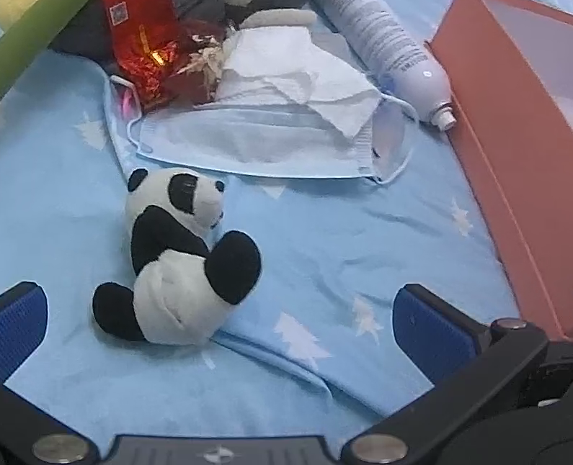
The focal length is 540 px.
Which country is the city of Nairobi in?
Nairobi is in Kenya.
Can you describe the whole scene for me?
A black-and-white plush panda lies on light blue fabric, with the dark gripper reaching in from the bottom. Behind the toy are a pale blue face mask, some crumpled white material, a shiny red item and a clear plastic bottle. A pinkish box-like object stands at the right edge.
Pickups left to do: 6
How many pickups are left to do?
There are 6 pickups left to do.
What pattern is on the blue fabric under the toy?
It has white tree and star shapes on it.
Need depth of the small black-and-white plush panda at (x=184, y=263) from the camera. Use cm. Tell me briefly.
28.4 centimeters, roughly.
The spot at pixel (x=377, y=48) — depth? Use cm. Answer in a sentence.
I'd estimate 49.9 centimeters.
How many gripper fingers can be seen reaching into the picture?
Two gripper fingers can be seen.
